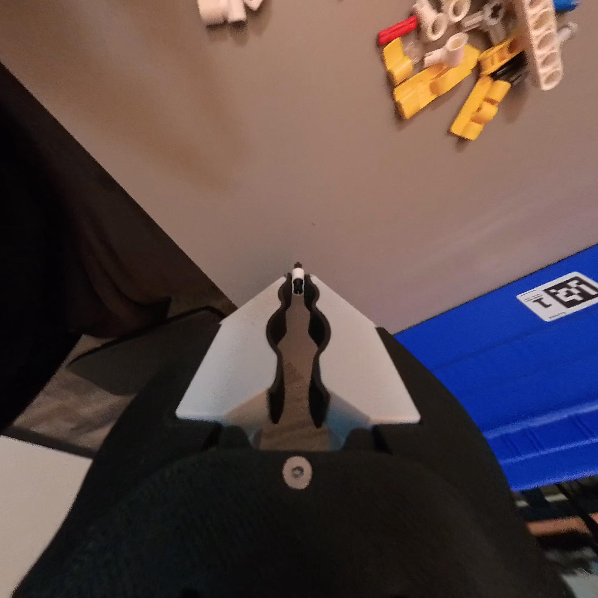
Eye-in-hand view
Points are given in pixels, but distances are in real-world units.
the spot at pixel (321, 350) → the spot at pixel (543, 233) length = 20.6 cm
the spot at pixel (92, 352) or the spot at pixel (543, 233) in front = the spot at pixel (543, 233)
the spot at pixel (233, 513) depth from viewpoint = 4.4 cm
the spot at pixel (321, 350) depth estimate = 8.5 cm
proximity winner the spot at pixel (263, 561) vs the spot at pixel (597, 590) = the spot at pixel (263, 561)
depth of the spot at pixel (556, 101) = 13.1 cm
